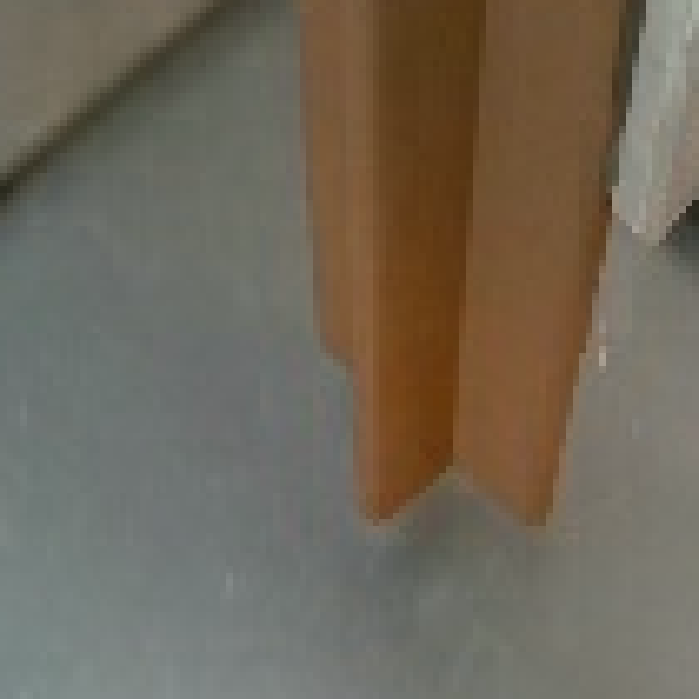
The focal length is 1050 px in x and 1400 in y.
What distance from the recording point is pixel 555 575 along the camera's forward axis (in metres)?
0.23

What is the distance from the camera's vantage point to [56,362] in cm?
25.5

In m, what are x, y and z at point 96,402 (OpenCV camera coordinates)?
(-0.058, 0.009, 0.250)

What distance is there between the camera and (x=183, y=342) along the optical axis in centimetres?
25.6

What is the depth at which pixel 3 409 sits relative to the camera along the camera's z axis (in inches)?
9.84

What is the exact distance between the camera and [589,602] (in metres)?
0.22

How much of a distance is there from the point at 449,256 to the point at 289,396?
104mm

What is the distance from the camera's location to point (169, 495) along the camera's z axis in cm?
23.9

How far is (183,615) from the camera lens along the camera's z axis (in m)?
0.23

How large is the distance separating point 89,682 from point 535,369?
0.374ft

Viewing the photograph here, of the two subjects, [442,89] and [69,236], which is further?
[69,236]

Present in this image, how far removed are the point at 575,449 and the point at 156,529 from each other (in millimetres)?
95

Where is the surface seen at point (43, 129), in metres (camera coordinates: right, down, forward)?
(-0.078, -0.043, 0.275)

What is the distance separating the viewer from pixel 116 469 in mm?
242

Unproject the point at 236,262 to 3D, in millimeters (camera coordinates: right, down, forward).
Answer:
(-28, -17, 266)

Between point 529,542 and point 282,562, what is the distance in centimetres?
5.4

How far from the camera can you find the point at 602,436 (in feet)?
0.79

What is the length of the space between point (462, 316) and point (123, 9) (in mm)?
158

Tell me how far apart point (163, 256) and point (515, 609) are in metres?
0.11

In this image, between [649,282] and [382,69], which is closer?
[382,69]
